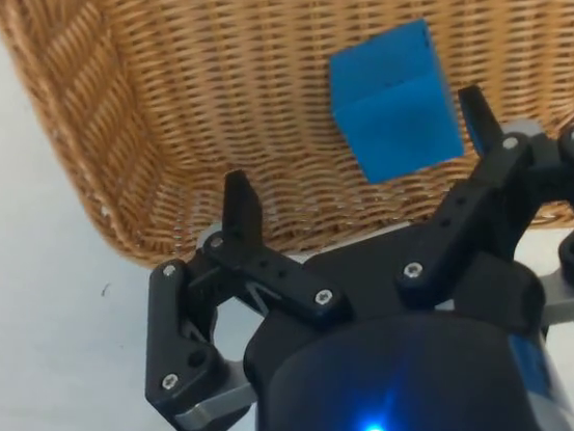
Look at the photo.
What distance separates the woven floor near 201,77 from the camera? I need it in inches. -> 13.4
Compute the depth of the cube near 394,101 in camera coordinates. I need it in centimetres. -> 29.1
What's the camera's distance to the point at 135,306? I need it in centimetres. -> 47.9
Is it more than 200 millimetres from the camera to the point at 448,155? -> Yes.
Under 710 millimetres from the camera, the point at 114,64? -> Yes.
